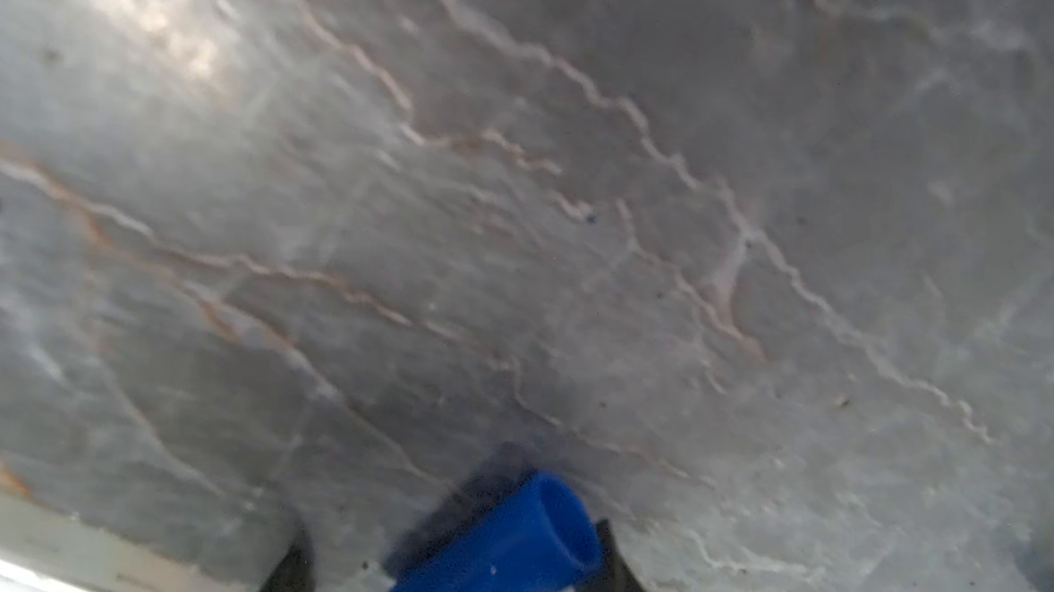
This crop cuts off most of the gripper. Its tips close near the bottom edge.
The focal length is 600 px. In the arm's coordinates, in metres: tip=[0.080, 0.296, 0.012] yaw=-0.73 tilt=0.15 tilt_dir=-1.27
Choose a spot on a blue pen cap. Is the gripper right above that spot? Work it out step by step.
Blue pen cap: pixel (488, 575)
Where the gripper would land: (445, 585)
Offset right in the image ≈ 0.005 m
Offset up in the image ≈ 0.009 m
Image right, in the arm's axes = (cos(yaw), sin(yaw)) = (cos(-0.73), sin(-0.73)) = (0.745, -0.667)
Image up, in the arm's axes = (-sin(yaw), cos(yaw)) = (0.667, 0.745)
Move = offset right · image right + offset up · image up = 0.005 · (0.745, -0.667) + 0.009 · (0.667, 0.745) = (0.010, 0.003) m
Goal = tip + move = (0.080, 0.296) + (0.010, 0.003) = (0.090, 0.299) m
Distance to move = √(0.010² + 0.003²) = 0.010 m
Lined up (within 0.02 m)? 0.010 < 0.02, so yes
